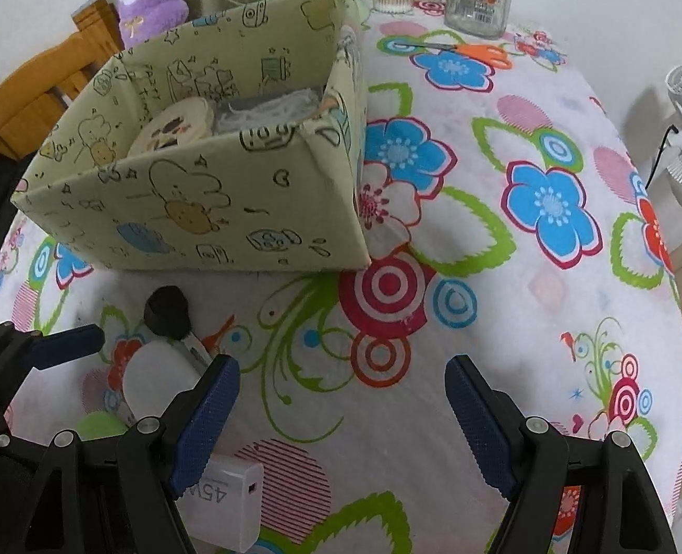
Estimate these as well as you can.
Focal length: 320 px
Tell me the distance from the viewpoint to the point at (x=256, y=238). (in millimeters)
about 133 millimeters
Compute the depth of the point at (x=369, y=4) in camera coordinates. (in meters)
about 0.335 meters
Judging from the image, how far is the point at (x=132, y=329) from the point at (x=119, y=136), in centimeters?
about 15.0 centimeters
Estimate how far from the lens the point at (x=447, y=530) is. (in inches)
about 4.5 inches
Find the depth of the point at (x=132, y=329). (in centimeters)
about 17.4 centimeters
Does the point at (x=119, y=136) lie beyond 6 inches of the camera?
yep
